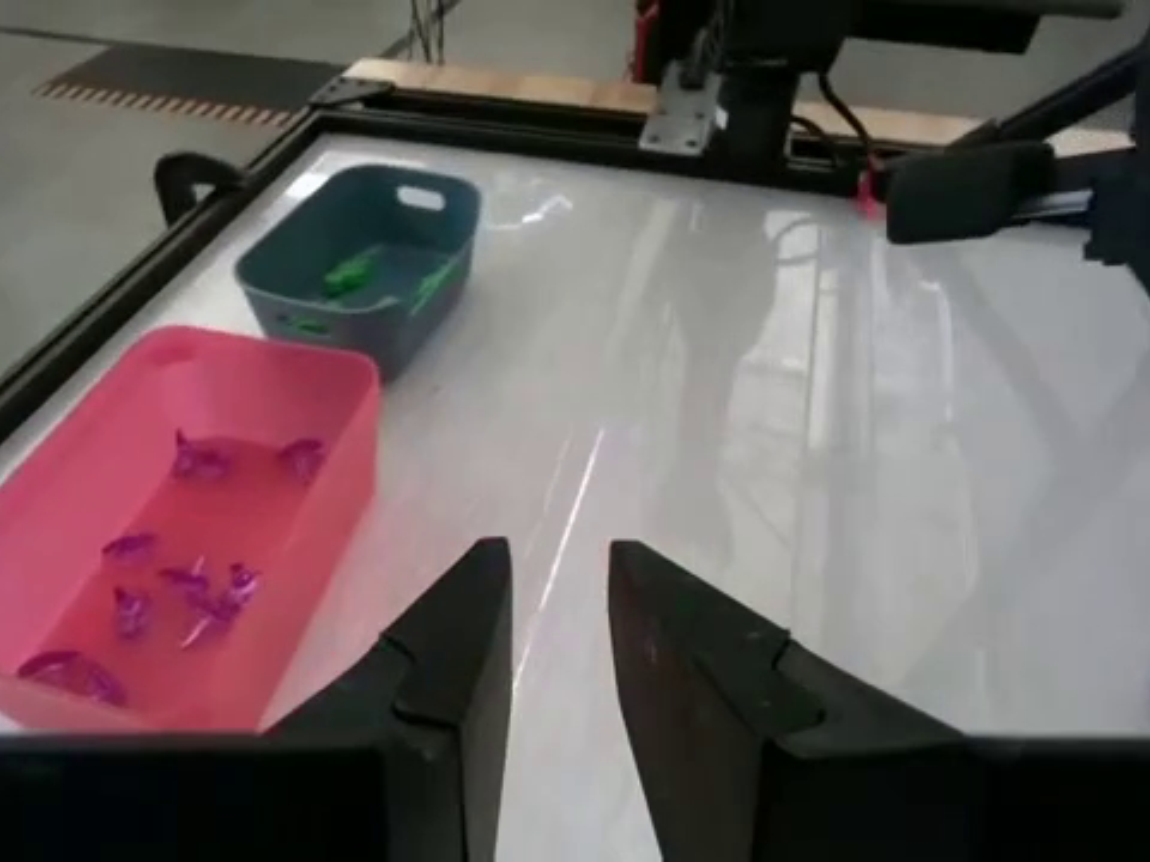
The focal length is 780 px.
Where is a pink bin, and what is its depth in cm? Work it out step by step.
Pixel: (8, 599)
Edge pixels: (30, 458), (317, 602)
Span in pixels = sqrt((317 - 30)^2 + (602 - 458)^2) = 321 px
Physical span: about 13.4 cm
Distance = focal length * physical span / span in pixels = 780 * 13.4 / 321 = 32.6 cm
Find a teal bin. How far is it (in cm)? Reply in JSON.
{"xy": [353, 274], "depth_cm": 50.5}
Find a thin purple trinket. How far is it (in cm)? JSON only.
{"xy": [200, 458], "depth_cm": 39.8}
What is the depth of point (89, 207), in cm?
230.4
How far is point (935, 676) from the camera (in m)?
0.313
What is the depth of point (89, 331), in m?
0.472
